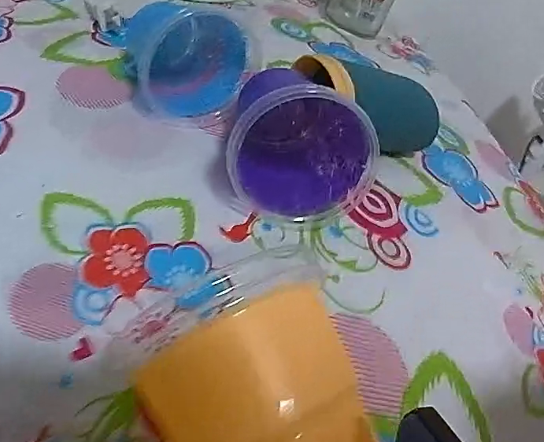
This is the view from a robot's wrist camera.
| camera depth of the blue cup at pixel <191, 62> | 333 mm |
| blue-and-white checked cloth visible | No |
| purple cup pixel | <301, 152> |
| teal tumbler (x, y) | <384, 101> |
